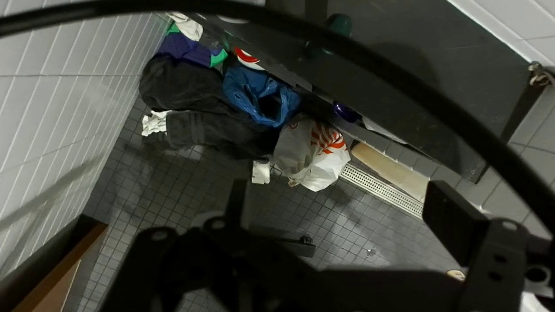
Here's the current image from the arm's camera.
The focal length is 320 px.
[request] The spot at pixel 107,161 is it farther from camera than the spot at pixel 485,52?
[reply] yes
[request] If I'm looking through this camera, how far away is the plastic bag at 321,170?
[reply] 4.7 feet
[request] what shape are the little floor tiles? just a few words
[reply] small squares in a grid
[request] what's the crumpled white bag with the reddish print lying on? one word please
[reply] floor
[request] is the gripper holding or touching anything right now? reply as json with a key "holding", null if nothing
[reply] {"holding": null}
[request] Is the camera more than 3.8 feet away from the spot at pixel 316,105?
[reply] yes
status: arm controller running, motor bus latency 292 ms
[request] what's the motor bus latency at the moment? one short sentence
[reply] the motor bus latency is 292 ms.
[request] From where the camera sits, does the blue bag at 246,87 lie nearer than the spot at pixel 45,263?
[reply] yes
